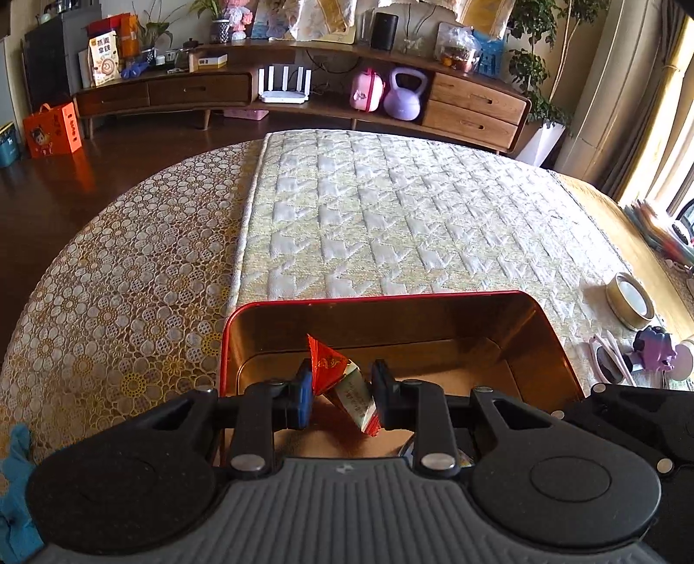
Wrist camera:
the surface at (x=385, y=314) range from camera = 174mm
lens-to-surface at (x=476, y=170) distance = 428mm
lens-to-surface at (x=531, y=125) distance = 1317mm
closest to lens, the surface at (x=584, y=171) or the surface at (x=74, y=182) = the surface at (x=74, y=182)
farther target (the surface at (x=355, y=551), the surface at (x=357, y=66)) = the surface at (x=357, y=66)
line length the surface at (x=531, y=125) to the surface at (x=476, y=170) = 1358mm
